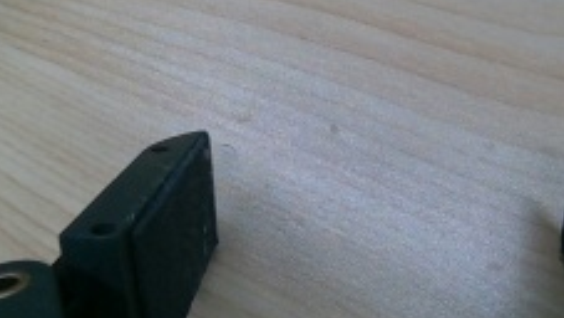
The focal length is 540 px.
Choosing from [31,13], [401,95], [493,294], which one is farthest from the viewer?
[31,13]

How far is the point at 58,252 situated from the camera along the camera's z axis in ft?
0.359

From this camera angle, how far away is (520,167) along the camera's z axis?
10.8 centimetres

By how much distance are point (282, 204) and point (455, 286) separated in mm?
37

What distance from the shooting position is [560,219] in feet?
0.333

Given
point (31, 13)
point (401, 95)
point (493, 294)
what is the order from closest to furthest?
point (493, 294) < point (401, 95) < point (31, 13)

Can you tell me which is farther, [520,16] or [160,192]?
[520,16]

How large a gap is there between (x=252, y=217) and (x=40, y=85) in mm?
60

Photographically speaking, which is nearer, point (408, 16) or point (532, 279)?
point (532, 279)

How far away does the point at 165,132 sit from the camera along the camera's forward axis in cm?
12.0

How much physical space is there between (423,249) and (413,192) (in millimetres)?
12

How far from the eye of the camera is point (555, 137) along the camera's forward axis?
0.359 feet

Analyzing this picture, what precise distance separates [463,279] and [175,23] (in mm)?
89

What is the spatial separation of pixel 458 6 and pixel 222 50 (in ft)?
0.191

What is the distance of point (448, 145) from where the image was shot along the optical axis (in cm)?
11.2

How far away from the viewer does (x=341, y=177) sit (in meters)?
0.111

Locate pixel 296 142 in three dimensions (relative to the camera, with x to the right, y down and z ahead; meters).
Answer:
(0.004, -0.003, 0.116)

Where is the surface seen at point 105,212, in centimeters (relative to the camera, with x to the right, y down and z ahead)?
(-2.0, 0.6, 6.6)

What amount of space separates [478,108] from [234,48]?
58 millimetres

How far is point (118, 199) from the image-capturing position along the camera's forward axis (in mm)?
69

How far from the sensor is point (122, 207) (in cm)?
6.8

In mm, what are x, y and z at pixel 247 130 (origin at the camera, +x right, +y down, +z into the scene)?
(-7, -6, 118)

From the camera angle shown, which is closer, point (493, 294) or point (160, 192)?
point (160, 192)
